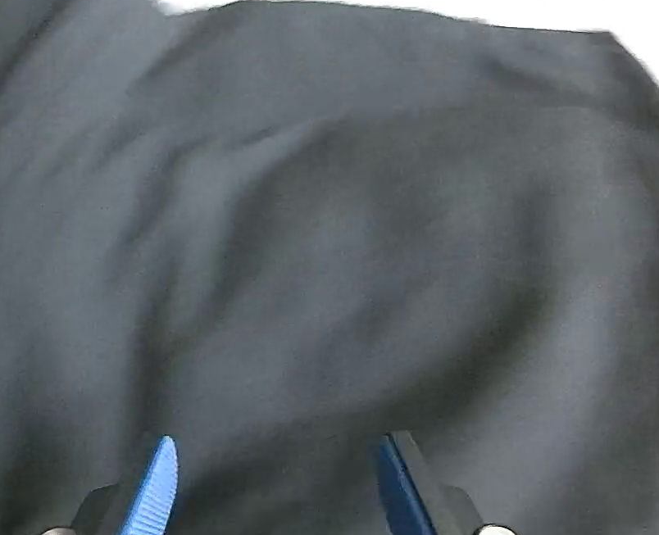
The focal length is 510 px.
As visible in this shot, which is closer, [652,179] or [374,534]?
[374,534]

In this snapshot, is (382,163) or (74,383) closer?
(74,383)

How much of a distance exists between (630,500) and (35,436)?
0.676 ft

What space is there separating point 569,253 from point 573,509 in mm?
93

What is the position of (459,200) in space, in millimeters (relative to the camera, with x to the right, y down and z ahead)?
(49, -25, 184)

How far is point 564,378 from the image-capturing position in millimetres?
158

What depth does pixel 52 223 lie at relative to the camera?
0.17 m

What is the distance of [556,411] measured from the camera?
0.15 m

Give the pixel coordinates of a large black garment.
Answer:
(274, 197)

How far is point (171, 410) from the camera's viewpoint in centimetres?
14.8

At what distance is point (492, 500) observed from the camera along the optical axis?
13.9cm

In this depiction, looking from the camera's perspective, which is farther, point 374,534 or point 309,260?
point 309,260

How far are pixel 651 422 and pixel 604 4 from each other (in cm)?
31.2

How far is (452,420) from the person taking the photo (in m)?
0.15

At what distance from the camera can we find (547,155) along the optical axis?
0.20 m

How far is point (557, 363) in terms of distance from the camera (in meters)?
0.16

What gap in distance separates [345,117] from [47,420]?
164 millimetres

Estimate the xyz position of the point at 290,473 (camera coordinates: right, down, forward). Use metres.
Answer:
(-0.011, 0.061, 0.142)
